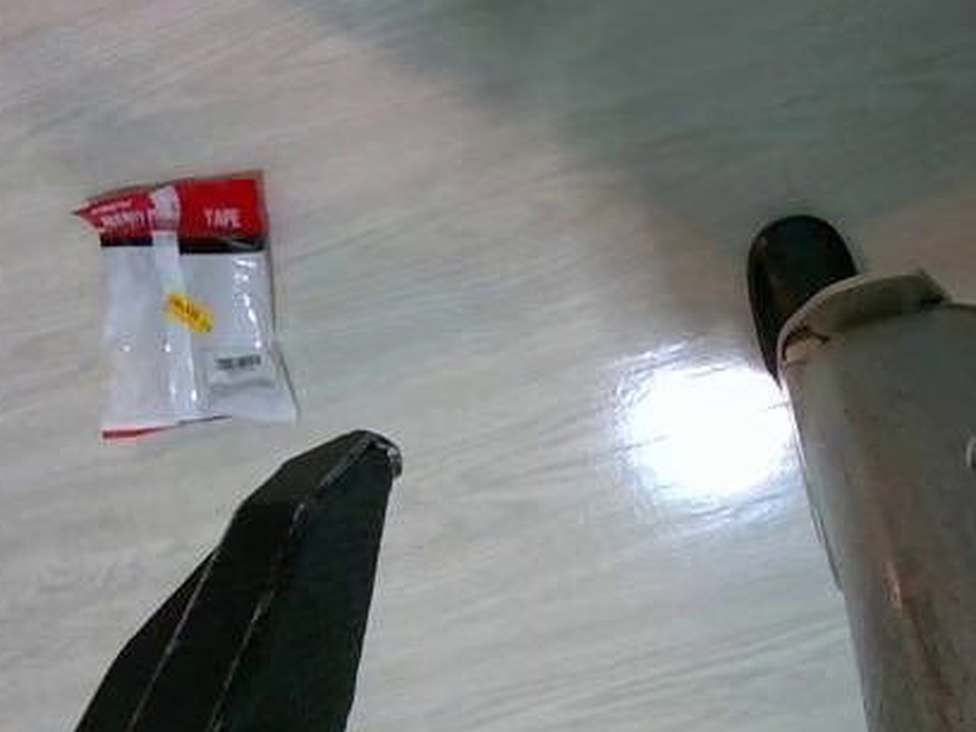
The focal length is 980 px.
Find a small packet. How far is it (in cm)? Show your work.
Pixel: (192, 348)
Edges: (172, 183), (198, 419)
Span in the image = √((198 - 172)² + (419 - 183)²) = 237 px
Physical span ≈ 15.4 cm
Distance = focal length × physical span / span in the image = 980 × 15.4 / 237 = 63.7 cm
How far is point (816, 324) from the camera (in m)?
0.335
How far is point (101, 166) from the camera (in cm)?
62.4
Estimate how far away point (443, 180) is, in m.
0.616
